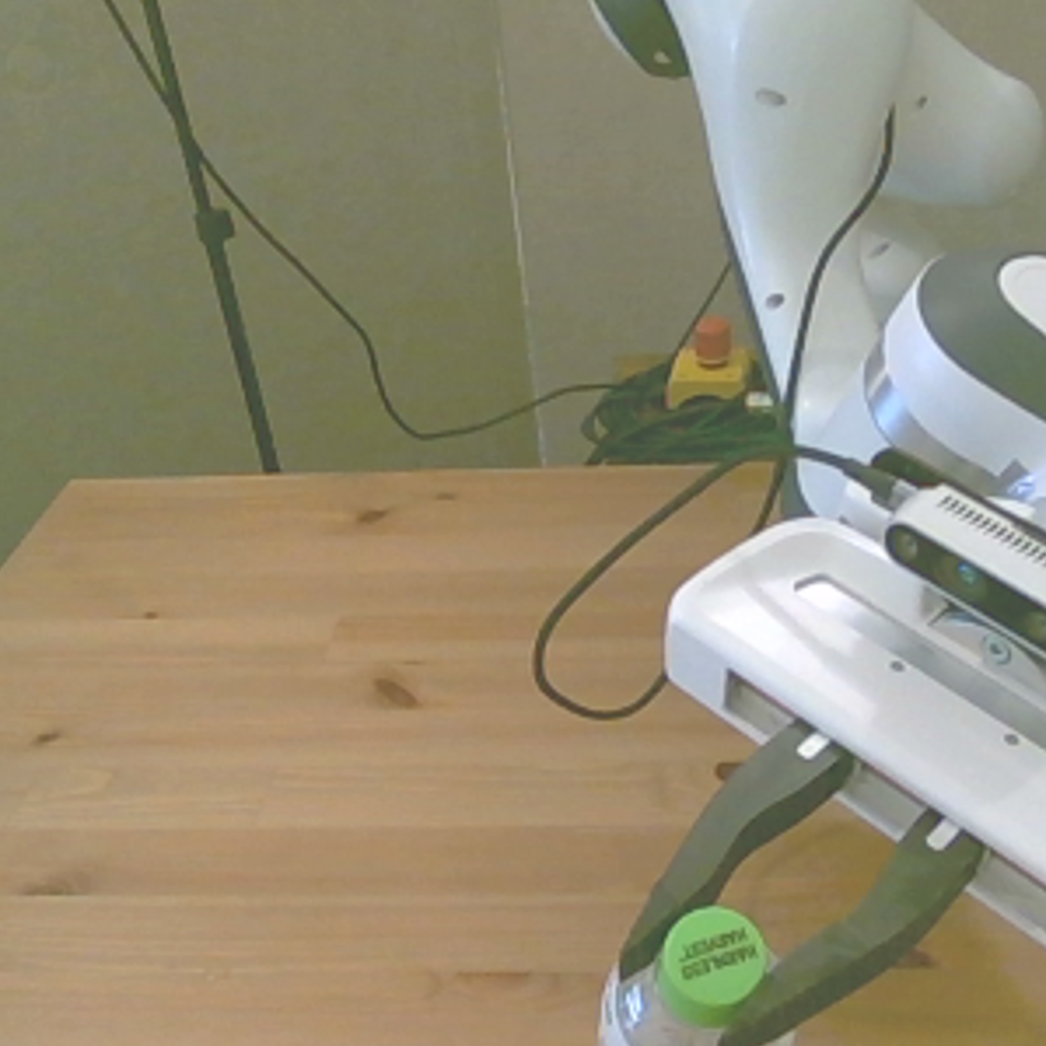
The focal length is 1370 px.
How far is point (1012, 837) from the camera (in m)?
0.406
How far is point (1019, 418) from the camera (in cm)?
48.8
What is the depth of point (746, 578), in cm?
48.0
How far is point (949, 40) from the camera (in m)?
0.603
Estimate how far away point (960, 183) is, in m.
0.642
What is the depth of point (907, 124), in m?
0.625
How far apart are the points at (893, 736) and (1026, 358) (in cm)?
14.4
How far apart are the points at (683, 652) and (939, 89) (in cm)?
30.7
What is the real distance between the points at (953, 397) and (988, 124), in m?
0.199
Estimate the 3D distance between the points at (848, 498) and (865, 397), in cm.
5.9
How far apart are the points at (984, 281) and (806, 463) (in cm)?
12.0
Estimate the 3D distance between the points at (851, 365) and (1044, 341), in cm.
9.3
